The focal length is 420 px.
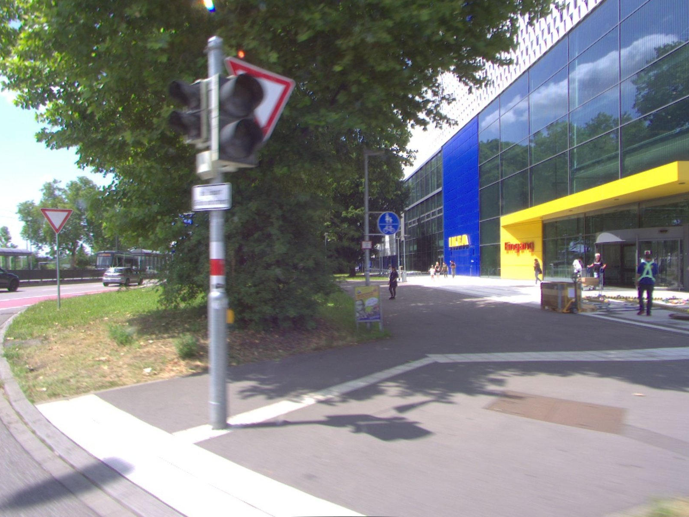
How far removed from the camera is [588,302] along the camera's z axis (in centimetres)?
1559

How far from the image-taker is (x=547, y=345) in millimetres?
8725

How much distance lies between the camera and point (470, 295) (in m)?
22.1

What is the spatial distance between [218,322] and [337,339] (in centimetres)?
258

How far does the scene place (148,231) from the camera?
9.39m

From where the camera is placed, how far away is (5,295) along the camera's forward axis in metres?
20.4

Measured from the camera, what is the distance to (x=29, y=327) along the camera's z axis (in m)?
9.31

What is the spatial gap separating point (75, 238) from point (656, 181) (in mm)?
85274

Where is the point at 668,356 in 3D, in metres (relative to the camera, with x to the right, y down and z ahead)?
(5.78, 1.68, 7.54)

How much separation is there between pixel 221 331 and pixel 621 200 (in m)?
21.3

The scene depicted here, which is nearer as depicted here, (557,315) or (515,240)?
(557,315)

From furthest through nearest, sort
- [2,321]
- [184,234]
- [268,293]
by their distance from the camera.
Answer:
[2,321] > [184,234] > [268,293]

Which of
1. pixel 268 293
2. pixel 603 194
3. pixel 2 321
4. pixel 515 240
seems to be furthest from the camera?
pixel 515 240

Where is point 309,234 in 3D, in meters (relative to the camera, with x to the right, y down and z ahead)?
(-0.89, -0.59, 10.64)

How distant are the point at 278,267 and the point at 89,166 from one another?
5.70 metres

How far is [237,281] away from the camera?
27.4 ft

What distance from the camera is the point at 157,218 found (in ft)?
31.3

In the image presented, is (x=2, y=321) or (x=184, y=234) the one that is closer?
(x=184, y=234)

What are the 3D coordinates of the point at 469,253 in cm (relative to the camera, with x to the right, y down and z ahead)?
(1276, -53, 4334)

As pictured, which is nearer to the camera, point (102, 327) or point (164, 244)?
point (102, 327)

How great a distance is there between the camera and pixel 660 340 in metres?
9.09

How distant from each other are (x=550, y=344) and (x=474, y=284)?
22.9m

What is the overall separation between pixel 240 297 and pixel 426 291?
19.3 metres
